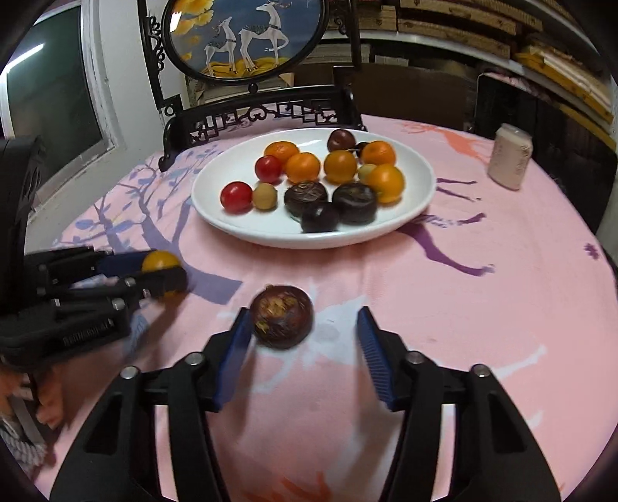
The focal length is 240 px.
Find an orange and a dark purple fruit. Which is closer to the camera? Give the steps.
Orange: at (387, 180), depth ≈ 19.8 cm
Dark purple fruit: at (320, 216), depth ≈ 17.1 cm
Comparison: 17.1 < 19.8
Answer: dark purple fruit
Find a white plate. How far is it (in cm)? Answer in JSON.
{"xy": [204, 190], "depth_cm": 22.9}
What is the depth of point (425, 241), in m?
0.188
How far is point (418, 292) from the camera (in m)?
0.154
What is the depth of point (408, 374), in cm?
7.1
